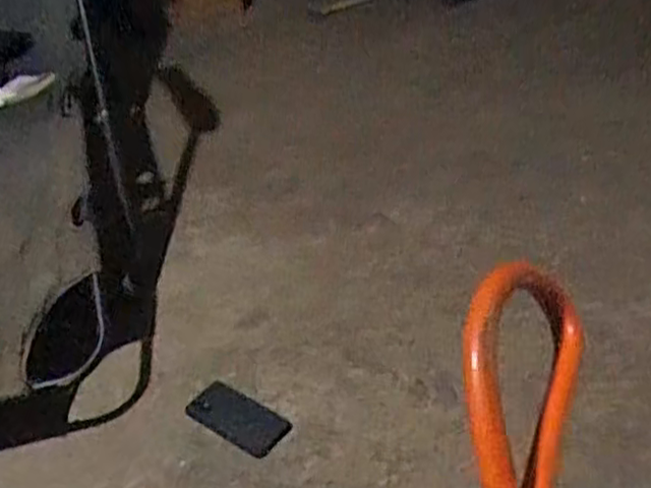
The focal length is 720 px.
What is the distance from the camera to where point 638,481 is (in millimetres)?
988

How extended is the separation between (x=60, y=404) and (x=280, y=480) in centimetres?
32.8

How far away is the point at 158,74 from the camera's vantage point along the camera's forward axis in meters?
1.402

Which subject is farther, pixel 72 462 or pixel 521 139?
pixel 521 139

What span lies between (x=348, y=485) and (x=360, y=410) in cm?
12.4

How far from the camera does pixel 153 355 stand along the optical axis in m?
1.158

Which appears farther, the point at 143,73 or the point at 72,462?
the point at 143,73

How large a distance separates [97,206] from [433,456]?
0.613 metres

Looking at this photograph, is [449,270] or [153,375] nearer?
[153,375]

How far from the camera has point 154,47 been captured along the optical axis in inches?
54.01

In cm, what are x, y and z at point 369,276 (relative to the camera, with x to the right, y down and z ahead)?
(7.7, 5.6, 126.3)

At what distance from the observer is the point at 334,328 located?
1193 millimetres

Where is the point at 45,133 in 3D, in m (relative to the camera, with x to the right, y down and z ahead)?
(-0.434, -0.171, 1.125)

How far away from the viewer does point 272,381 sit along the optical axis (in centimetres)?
109.8

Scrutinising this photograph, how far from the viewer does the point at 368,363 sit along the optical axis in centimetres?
113.3

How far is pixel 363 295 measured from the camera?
122.5 centimetres

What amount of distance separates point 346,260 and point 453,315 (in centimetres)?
20.5

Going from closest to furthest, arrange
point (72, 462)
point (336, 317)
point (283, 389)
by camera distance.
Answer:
point (72, 462) → point (283, 389) → point (336, 317)

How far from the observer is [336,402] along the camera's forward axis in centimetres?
106.9

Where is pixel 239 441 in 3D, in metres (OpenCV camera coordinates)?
(-0.120, 0.276, 1.011)

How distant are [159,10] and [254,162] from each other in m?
0.363

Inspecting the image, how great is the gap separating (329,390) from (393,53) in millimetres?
533

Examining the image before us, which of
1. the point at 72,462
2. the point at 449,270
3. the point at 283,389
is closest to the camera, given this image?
the point at 72,462
